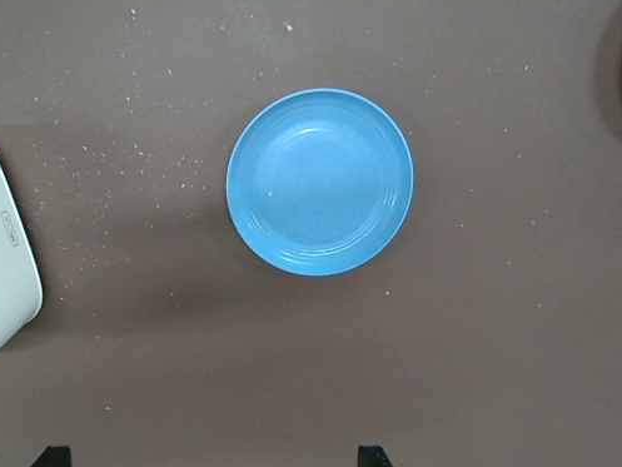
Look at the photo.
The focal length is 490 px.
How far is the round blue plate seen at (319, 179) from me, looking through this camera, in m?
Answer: 0.527
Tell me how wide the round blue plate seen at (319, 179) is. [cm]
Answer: 19.7
